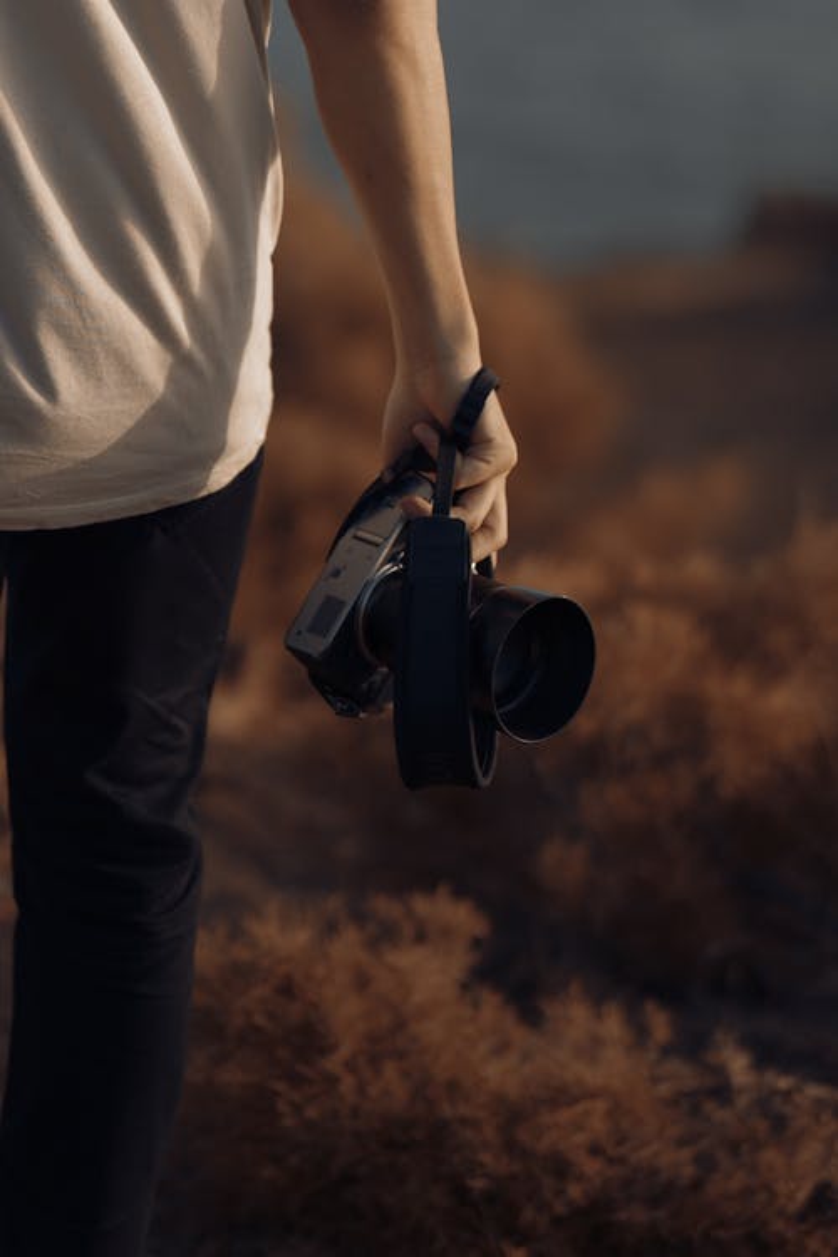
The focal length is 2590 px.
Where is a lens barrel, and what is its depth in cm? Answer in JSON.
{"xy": [503, 651], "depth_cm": 148.7}
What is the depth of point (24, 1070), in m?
1.54
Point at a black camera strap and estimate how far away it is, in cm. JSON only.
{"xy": [441, 632], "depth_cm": 142.2}
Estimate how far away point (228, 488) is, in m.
1.47
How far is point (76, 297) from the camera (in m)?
1.33
